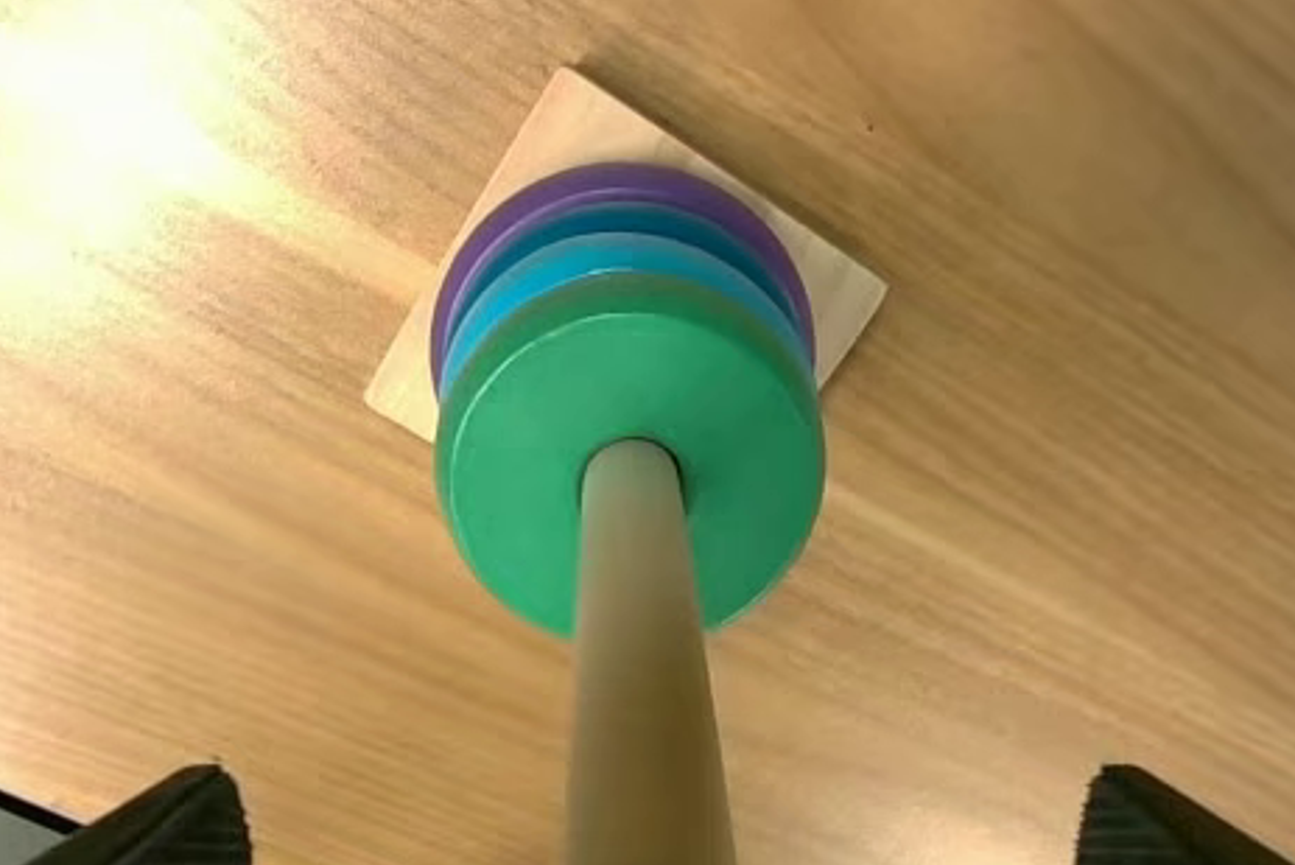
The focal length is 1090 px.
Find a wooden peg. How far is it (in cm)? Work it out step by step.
Position in the image: (647, 790)
Edges: (571, 733), (717, 733)
Size in the image = 717 − 571 = 146 px
True size ≈ 1.3 cm
Distance from the camera = focal length × true size / size in the image = 1090 × 1.3 / 146 = 9.7 cm
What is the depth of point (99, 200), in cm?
23.8
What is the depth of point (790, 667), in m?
0.287
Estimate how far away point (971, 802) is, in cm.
30.6
